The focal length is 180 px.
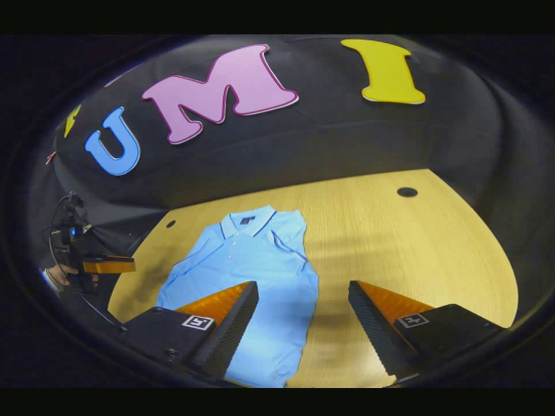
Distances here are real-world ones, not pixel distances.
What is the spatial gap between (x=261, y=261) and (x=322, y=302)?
0.165 metres

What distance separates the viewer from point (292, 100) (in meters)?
0.344

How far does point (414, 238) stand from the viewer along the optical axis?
0.889 ft

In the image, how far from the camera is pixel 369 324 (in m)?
0.076

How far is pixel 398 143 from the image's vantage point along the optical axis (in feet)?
1.291

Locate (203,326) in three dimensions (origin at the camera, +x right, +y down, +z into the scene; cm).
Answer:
(-4.2, 6.7, 6.3)

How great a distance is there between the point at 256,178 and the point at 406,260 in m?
0.509

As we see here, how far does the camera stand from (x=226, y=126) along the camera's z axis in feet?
1.349

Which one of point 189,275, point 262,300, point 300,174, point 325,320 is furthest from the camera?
point 300,174

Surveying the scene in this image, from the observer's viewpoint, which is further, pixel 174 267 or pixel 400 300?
pixel 174 267

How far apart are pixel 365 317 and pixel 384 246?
25.5 cm

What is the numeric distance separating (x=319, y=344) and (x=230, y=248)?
0.324 meters

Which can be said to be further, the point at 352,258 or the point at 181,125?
the point at 181,125

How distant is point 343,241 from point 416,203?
9.57 inches

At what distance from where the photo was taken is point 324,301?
243 mm

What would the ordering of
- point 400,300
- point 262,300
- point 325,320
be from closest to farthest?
point 400,300, point 325,320, point 262,300

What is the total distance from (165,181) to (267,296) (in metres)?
0.612

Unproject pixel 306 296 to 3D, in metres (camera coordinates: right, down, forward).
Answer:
(0.045, 0.172, 0.261)

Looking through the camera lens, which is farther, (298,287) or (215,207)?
(215,207)

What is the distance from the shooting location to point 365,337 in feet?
0.525

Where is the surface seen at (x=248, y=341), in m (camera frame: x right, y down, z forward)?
(-0.063, 0.254, 0.207)

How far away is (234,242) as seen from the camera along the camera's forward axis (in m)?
0.439

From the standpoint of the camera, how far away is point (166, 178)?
0.565m
